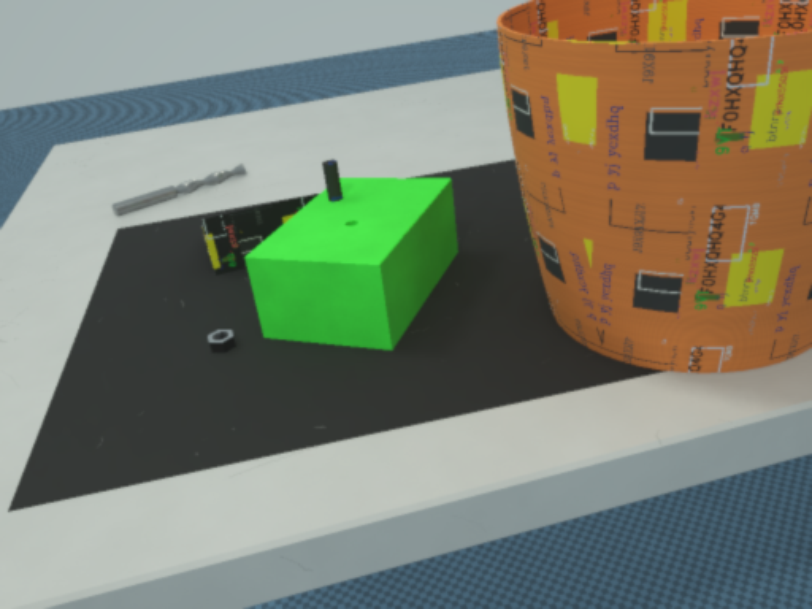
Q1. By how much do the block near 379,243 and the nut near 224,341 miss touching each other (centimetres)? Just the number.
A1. 1.5

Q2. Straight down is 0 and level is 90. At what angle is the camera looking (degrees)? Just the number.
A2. 62

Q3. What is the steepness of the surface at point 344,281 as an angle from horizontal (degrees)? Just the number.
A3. 90

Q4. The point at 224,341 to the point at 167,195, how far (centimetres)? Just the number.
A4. 27.1

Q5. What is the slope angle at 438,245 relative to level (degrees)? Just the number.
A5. 90

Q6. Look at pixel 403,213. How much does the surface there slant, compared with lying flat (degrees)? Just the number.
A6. 0

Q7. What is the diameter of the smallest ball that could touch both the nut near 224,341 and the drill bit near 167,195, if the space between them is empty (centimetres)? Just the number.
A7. 24.9

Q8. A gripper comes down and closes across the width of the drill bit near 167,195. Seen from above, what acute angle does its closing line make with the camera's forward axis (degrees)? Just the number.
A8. 37

